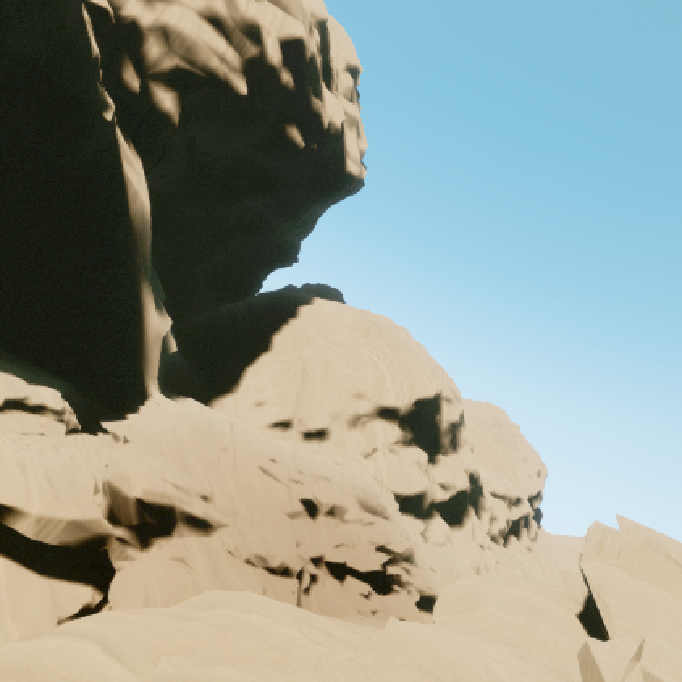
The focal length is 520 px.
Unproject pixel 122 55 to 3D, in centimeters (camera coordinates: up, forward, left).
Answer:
(1173, 2069, 893)

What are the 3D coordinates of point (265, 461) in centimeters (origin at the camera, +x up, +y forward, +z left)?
(-420, 1883, 262)

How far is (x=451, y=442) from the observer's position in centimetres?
3747

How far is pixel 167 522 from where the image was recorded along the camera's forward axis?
44.7 ft

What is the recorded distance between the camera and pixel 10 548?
1146 cm

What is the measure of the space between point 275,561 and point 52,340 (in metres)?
10.8

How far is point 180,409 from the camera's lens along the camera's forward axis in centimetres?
2121

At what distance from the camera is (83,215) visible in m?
19.4

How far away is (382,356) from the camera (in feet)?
106

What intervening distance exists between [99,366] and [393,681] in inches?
754

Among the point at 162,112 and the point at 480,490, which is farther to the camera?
the point at 480,490

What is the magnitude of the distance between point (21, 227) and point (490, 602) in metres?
19.0

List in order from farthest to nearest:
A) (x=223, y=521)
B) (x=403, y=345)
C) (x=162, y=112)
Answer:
(x=403, y=345) > (x=162, y=112) > (x=223, y=521)

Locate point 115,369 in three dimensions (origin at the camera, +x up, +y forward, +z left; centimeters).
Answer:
(-101, 2043, 866)

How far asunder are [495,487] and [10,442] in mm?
39308

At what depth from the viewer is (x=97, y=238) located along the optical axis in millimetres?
19903

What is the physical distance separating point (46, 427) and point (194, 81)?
17397mm

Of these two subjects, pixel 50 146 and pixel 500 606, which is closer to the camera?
pixel 500 606

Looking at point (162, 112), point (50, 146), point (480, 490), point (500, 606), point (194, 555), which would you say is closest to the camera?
point (500, 606)

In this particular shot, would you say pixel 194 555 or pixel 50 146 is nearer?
pixel 194 555

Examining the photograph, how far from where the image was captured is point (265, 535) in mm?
16457

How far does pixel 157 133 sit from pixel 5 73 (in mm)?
6805

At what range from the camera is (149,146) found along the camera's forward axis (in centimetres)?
2248
